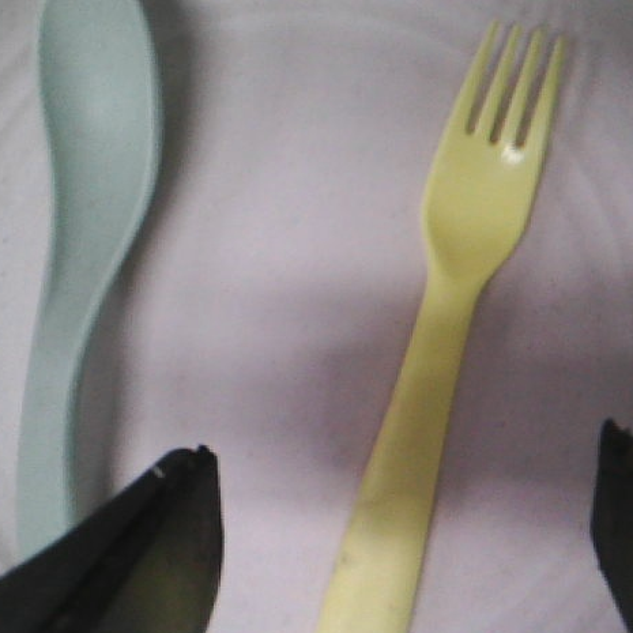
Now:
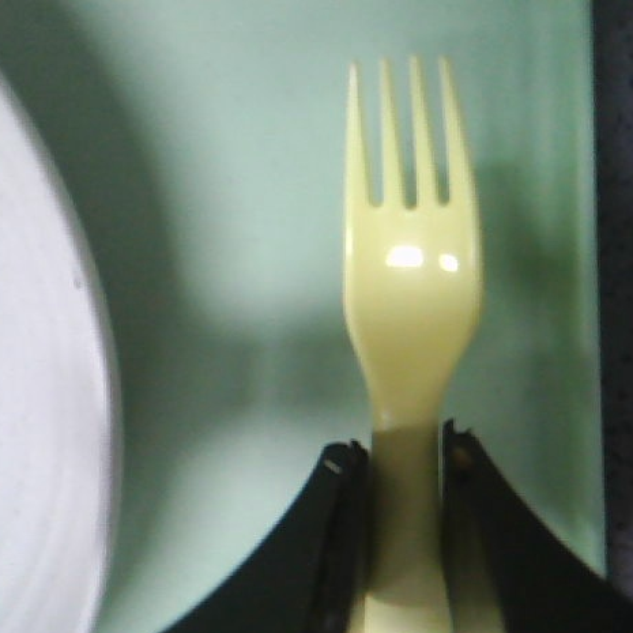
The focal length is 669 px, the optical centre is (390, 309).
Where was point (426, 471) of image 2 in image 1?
moved
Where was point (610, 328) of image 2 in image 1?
out of view
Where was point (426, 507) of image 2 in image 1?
moved
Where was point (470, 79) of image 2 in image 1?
out of view
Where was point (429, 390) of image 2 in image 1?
moved
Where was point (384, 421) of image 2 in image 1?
moved
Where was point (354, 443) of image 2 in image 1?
on the gripper
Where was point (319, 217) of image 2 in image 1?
out of view
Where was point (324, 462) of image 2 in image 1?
on the gripper
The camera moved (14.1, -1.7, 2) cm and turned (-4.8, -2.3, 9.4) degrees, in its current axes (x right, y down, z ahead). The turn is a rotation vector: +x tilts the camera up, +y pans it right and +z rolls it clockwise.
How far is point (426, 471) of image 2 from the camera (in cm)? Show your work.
Same point in image 1: it moved, so can't triangulate
Depth by eye ≈ 11.0 cm
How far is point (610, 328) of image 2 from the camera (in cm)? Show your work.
Same point in image 1: out of view, so can't triangulate
Depth by eye ≈ 14.2 cm
